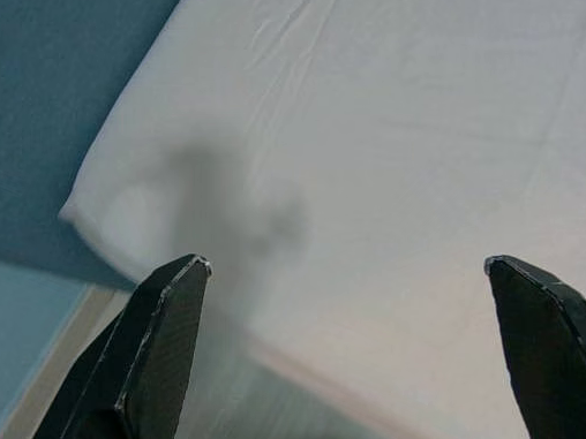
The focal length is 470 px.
How far does the camera sit from the mattress @ (x=433, y=121)?
A: 26.2 in B: 46.4 in C: 14.8 in D: 8.3 in
Answer: C
The spot at (x=252, y=47) to the spot at (x=268, y=334), how far?
A: 10.6 in B: 5.6 in
Answer: A
Can you tell if the spot at (x=252, y=47) is more than 40 in away from the camera?
A: Yes B: No
Answer: B
How far away from the viewer does the spot at (x=173, y=219) sit?
A: 16.3 in B: 9.7 in C: 27.5 in D: 5.7 in
Answer: A
Tell me the distance from the viewpoint to the spot at (x=354, y=184).
A: 14.7 in B: 7.9 in
Answer: A
